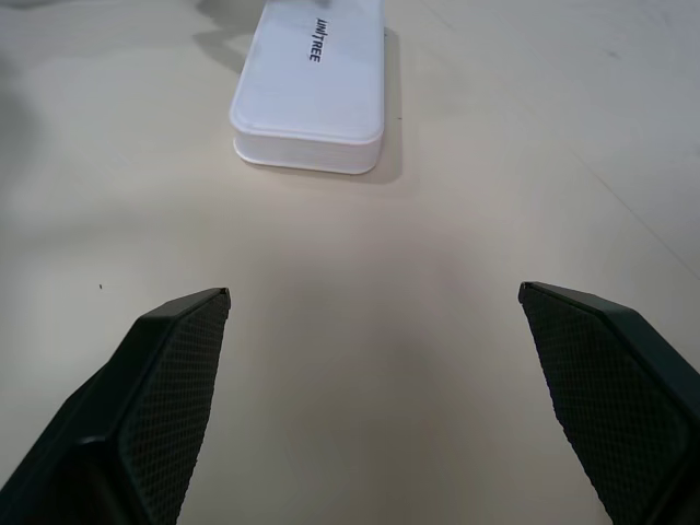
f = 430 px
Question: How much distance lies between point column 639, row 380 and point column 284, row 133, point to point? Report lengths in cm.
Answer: 16.1

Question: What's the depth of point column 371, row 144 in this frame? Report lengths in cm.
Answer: 19.5

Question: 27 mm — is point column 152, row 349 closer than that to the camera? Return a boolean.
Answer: False

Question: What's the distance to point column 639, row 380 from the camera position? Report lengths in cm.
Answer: 6.3

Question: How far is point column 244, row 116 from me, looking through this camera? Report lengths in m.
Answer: 0.188

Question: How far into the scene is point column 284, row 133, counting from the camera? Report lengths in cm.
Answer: 18.8

